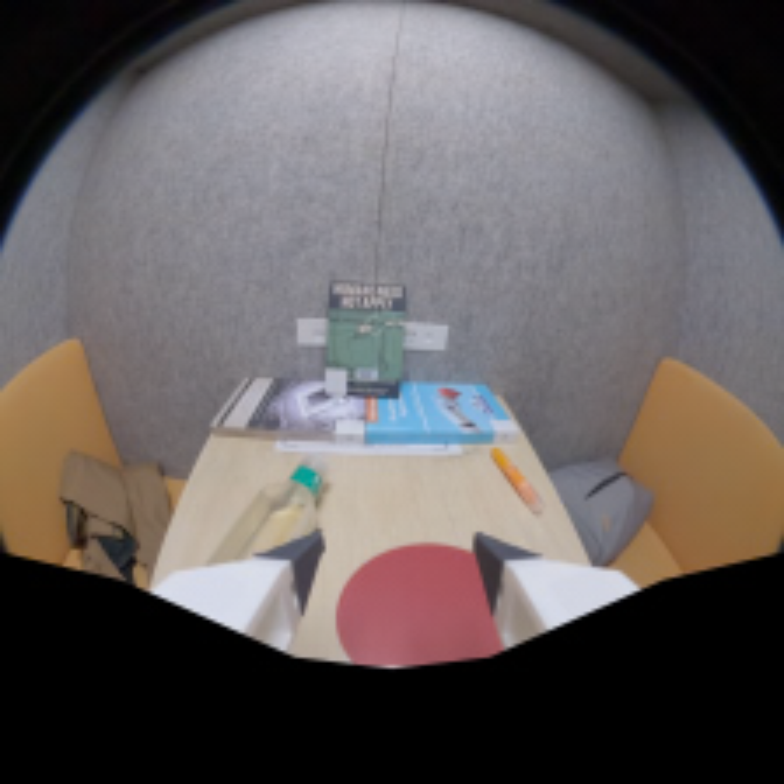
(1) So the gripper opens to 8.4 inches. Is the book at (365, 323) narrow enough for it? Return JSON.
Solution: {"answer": true}
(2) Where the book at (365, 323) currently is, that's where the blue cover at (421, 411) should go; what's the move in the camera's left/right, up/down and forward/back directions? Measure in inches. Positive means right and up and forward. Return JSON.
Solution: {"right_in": -4, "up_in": 6, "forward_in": 0}
